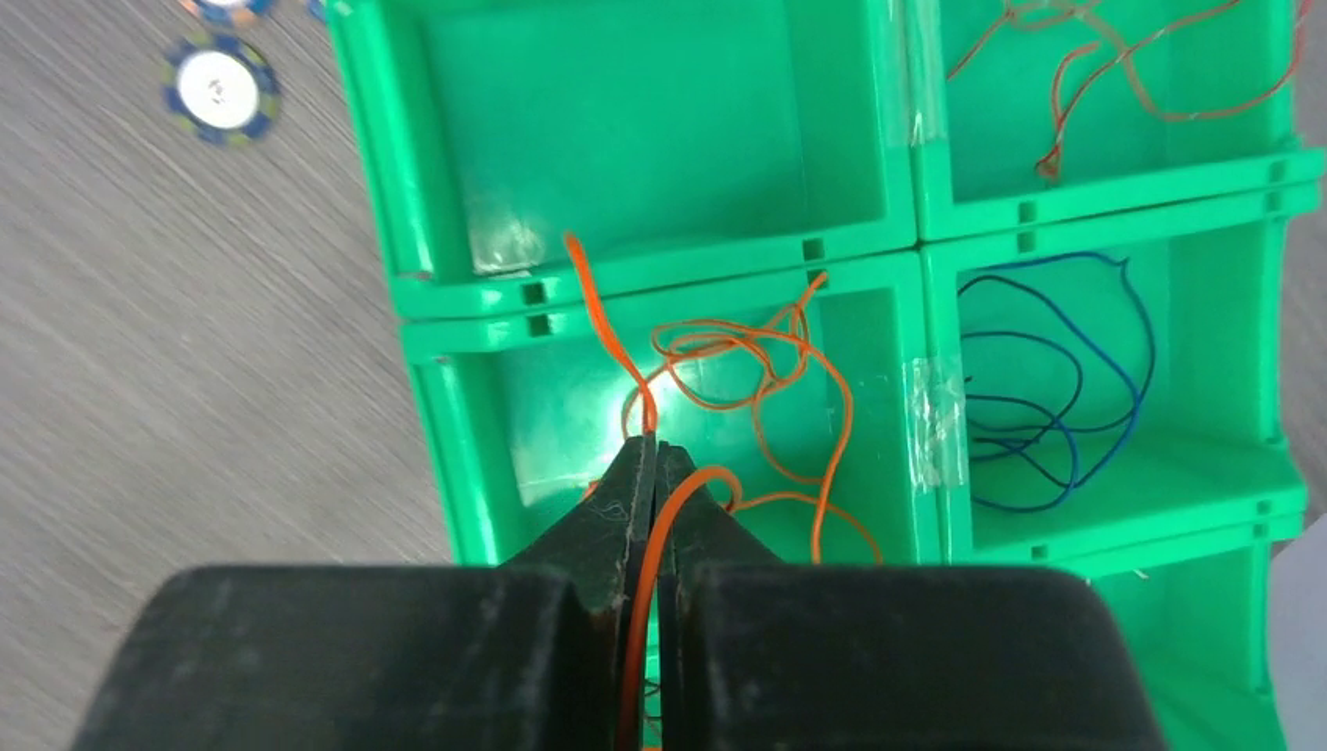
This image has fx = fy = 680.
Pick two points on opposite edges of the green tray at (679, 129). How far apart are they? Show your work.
Actual size ≈ 18.3 cm
Edge pixels: (363, 162), (905, 124)
Size in the image = √((905 - 363)² + (162 - 124)²) = 543 px
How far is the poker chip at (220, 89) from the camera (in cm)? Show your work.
Actual size ≈ 4.2 cm
Edge pixels: (163, 89), (277, 89)
Size in the image = 277 - 163 = 114 px
Distance = focal length × actual size / size in the image = 680 × 4.2 / 114 = 25.1 cm
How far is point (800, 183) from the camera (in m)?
0.286
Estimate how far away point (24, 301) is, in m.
0.264
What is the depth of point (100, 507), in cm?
28.2
